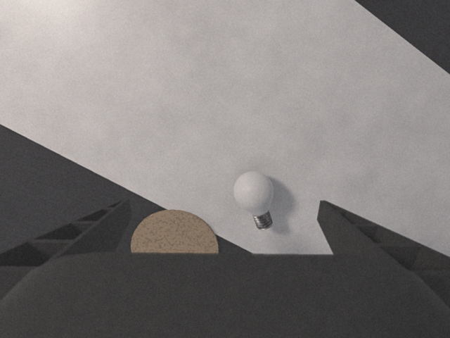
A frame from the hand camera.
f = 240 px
The separation between the fingertips and the coaster seen at (174, 234) measures 143 millimetres.
Projected onto the approach axis, the distance from the fingertips to the bulb seen at (255, 197) comes to 68 millimetres.
Centering the tool tip on the bulb seen at (255, 197) calls for a sideways translation of 26 millimetres to the right.
The side offset from the fingertips to point (166, 203) works out to 61 millimetres to the left.
In the end effector's own frame, reaching point (7, 239) takes a move of 240 millimetres to the left, 100 millimetres down and 100 millimetres forward.
I need to move sideways to line up with point (11, 205), and the move is 224 millimetres to the left.
Ignoring sideways offset, point (11, 205) is ahead of the fingertips along the tool axis by 103 millimetres.
